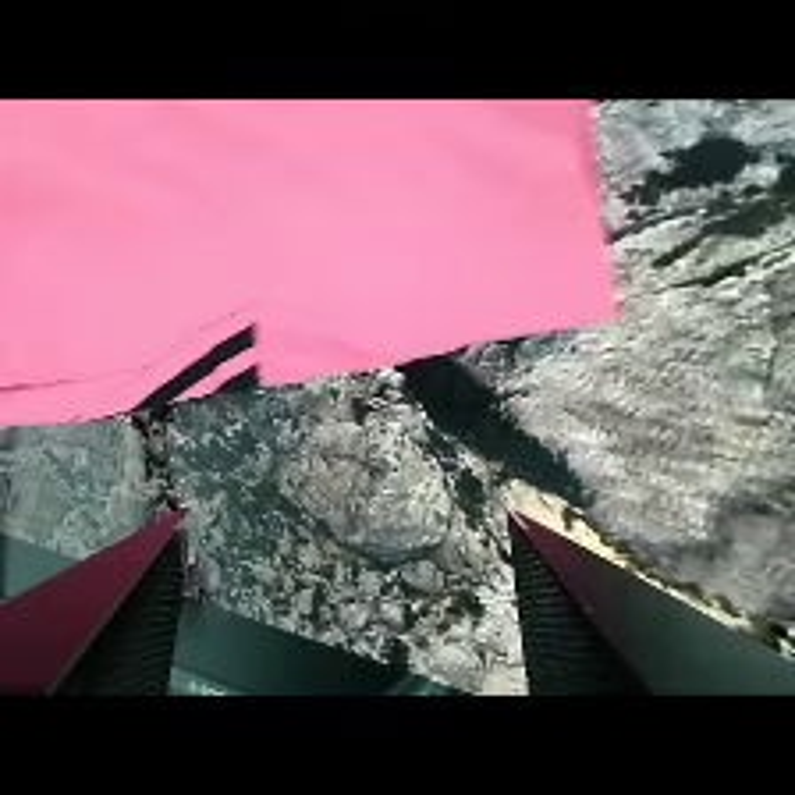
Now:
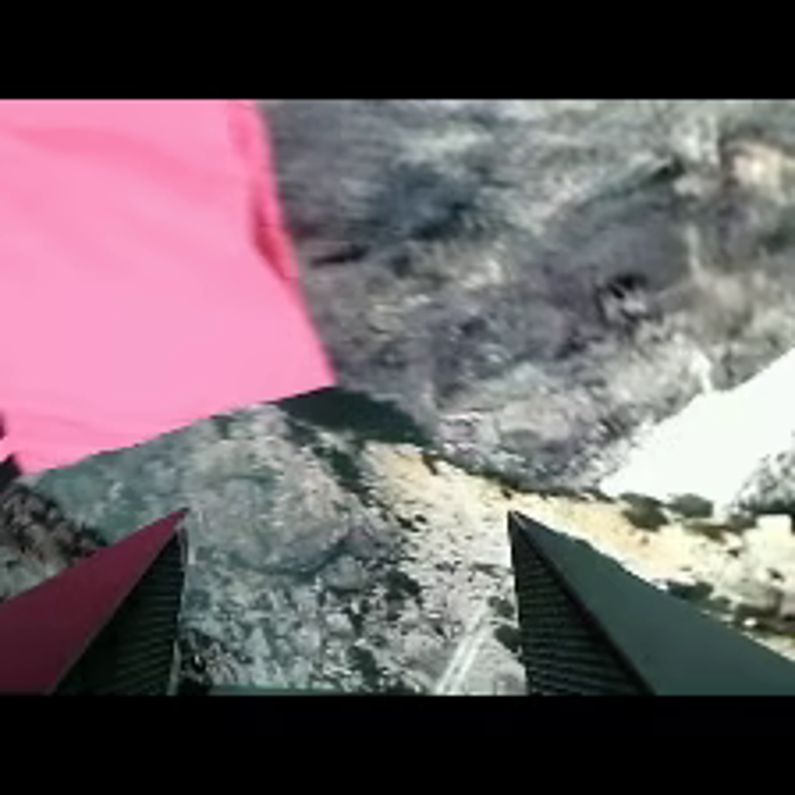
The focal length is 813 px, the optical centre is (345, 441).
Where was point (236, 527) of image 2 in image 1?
[330, 499]
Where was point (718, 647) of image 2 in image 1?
on the gripper
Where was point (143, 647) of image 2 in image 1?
on the gripper
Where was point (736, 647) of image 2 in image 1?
on the gripper
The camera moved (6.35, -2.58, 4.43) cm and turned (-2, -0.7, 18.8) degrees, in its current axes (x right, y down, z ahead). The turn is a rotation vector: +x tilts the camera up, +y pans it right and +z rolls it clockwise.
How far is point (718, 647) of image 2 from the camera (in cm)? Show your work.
Same point in image 1: it moves with the camera, so can't triangulate
Depth by eye ≈ 11.0 cm
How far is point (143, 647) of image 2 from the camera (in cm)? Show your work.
Same point in image 1: it moves with the camera, so can't triangulate
Depth by eye ≈ 11.9 cm
